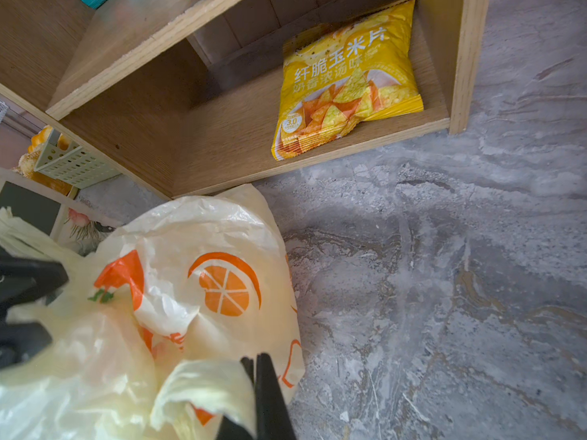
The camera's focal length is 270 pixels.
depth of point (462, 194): 8.8 inches.
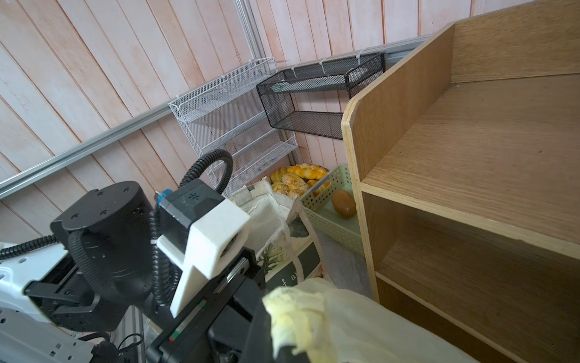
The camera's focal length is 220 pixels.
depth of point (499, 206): 6.8 inches.
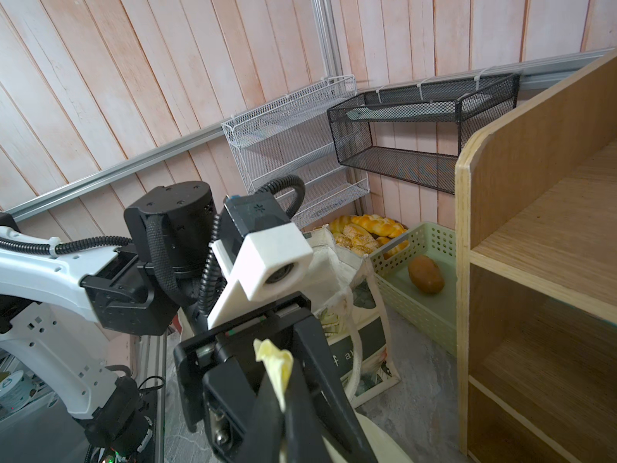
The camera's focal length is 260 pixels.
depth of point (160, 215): 6.9 inches.
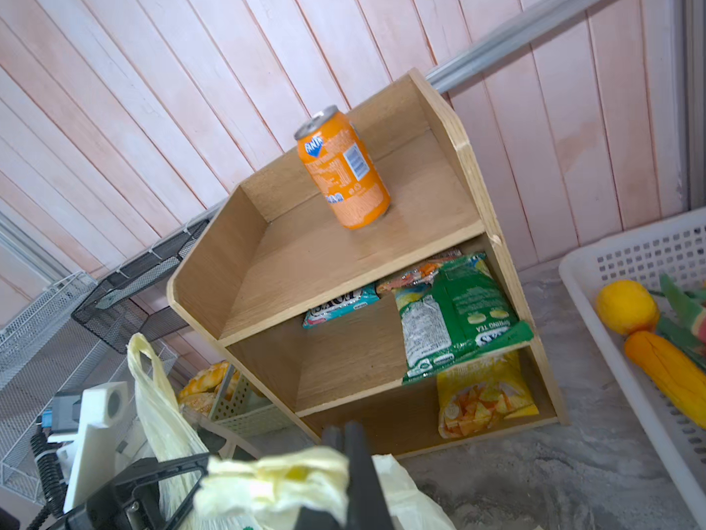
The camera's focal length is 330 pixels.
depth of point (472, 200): 11.3 inches.
